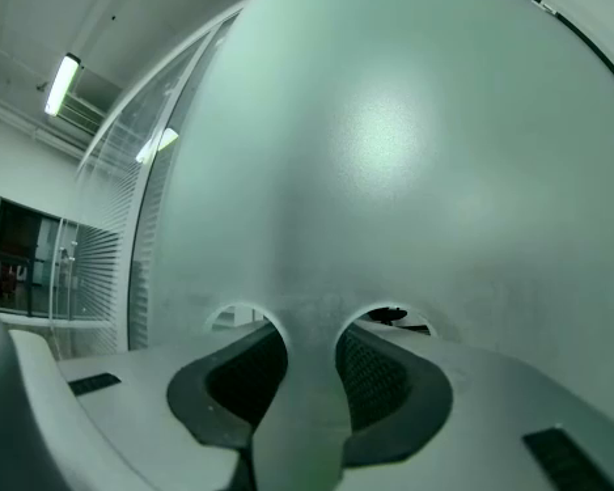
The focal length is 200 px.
how far away is the surface at (255, 37) from the camera in this shot
Answer in millimetres. -> 424 mm
What depth would a depth sensor at the camera report for the surface at (312, 114)? Answer in millimetres. -> 261 mm
What is the depth value of the surface at (231, 284)? Answer in millimetres. -> 261 mm
What's the difference between how far the surface at (217, 85) is and how far the surface at (254, 170) is from the camera? Answer in millimetres. -> 142 mm
